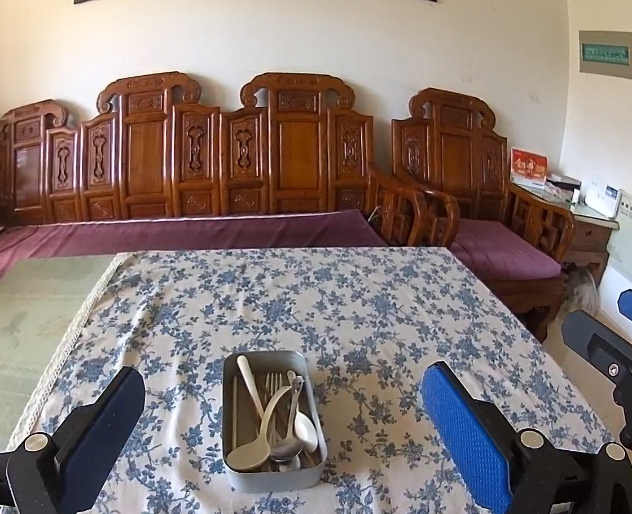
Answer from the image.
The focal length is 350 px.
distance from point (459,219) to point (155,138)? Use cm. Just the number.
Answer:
133
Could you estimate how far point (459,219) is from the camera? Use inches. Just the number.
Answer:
44
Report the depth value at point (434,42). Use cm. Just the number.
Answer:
148
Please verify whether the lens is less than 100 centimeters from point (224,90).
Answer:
Nope
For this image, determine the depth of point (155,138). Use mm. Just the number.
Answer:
1416
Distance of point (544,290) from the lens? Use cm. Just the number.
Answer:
126
